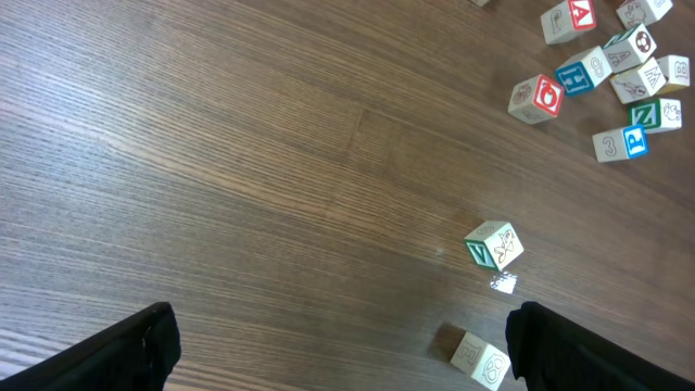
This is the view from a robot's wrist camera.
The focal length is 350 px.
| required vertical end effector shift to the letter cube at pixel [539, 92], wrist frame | up 1.9cm |
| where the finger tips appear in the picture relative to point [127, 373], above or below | above |
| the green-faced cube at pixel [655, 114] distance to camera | 35.6cm |
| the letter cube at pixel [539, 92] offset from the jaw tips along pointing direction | 24.2cm |
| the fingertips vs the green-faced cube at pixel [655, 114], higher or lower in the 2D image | lower |
